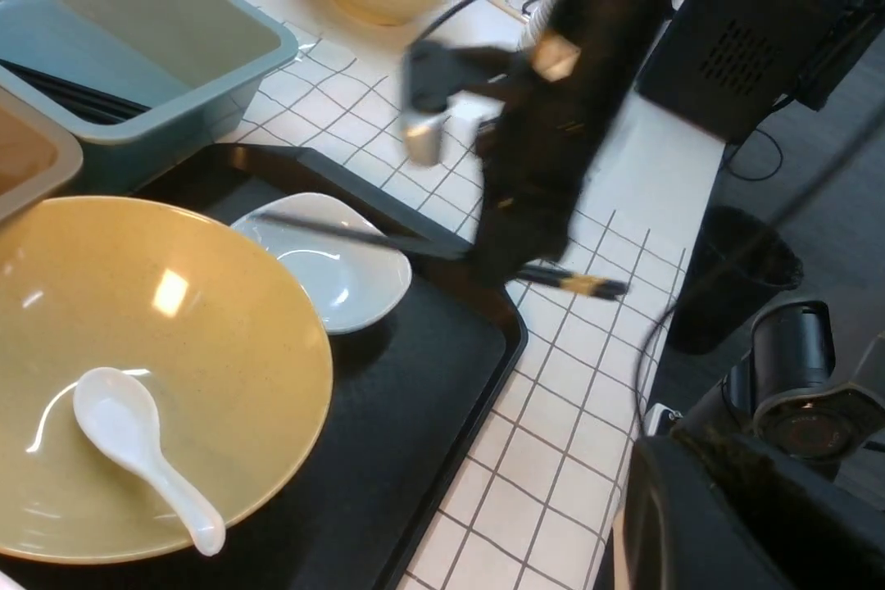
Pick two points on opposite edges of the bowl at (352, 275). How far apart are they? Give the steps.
Physical size ≈ 12.3 cm
Edge pixels: (280, 199), (385, 315)
Size in pixels = sqrt((385 - 280)^2 + (315 - 199)^2) = 156 px
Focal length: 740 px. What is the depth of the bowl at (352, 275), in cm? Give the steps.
Depth = focal length * physical size / size in pixels = 740 * 12.3 / 156 = 58.3 cm
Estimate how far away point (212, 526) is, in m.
0.33
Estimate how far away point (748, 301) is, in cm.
165.3
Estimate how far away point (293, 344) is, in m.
0.43
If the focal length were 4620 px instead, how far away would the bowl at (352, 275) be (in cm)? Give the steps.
Depth = focal length * physical size / size in pixels = 4620 * 12.3 / 156 = 364.3 cm
